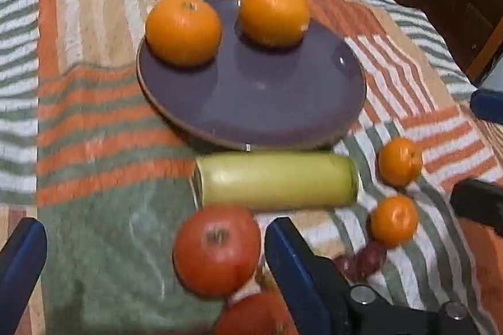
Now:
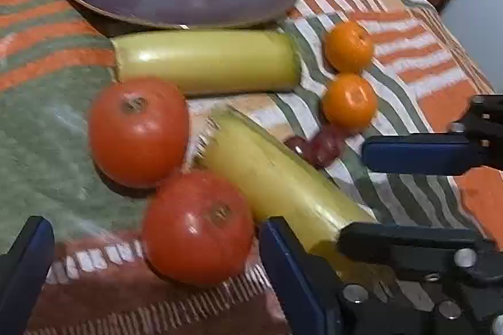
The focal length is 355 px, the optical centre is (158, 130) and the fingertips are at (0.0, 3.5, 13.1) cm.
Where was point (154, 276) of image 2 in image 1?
out of view
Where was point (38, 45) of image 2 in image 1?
[125, 151]
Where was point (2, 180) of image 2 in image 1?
[92, 277]
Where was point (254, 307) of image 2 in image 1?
out of view
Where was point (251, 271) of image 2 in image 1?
out of view
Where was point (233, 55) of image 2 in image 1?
[300, 177]
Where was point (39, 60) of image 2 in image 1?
[126, 167]
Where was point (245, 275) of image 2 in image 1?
out of view
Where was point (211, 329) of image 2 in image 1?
out of view
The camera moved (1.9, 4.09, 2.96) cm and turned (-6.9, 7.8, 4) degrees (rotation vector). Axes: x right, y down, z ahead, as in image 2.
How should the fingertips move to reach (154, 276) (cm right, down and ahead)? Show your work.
Match in image 1: out of view, so can't triangulate
Depth by eye ≈ 14.1 cm
Right of the camera ≈ -0.2 cm
Down from the camera ≈ 6.2 cm
Offset = (right, down, depth) − fingertips = (-0.2, 6.2, 14.1) − (0.0, 3.5, 13.1) = (-0.2, 2.7, 1.0) cm
Would the fingertips close on that exact spot? no
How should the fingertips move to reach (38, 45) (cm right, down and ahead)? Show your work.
Match in image 1: (125, 151)
Lens distortion: too large to triangulate
Depth by eye ≈ 20.6 cm
Right of the camera ≈ -7.4 cm
Down from the camera ≈ -5.2 cm
Offset = (right, down, depth) − fingertips = (-7.4, -5.2, 20.6) − (0.0, 3.5, 13.1) = (-7.4, -8.7, 7.5) cm
Would the fingertips close on that exact spot? no
